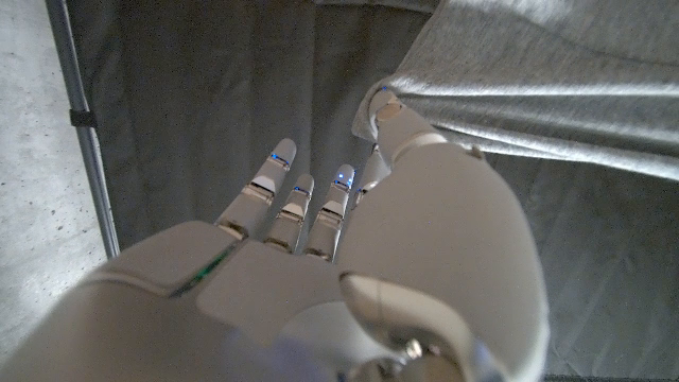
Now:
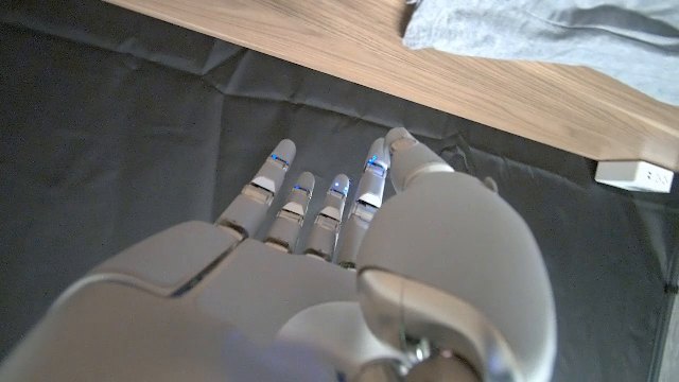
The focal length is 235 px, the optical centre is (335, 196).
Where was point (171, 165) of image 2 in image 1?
[280, 72]
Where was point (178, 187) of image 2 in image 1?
[286, 91]
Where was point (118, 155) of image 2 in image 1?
[245, 67]
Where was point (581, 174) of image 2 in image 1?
out of view
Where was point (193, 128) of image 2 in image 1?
[294, 39]
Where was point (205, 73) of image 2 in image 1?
out of view
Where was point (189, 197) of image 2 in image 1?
[294, 100]
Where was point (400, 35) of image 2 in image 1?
out of view
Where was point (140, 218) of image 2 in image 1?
[262, 116]
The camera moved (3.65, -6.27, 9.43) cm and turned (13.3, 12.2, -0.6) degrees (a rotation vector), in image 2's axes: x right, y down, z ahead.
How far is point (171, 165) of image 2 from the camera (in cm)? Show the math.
Match in image 1: (280, 72)
Lens distortion: small, but non-square pixels can throw off triangulation
Estimated depth ≈ 30.5 cm
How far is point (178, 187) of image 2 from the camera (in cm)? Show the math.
Match in image 1: (286, 91)
Lens distortion: small, but non-square pixels can throw off triangulation
Estimated depth ≈ 31.0 cm
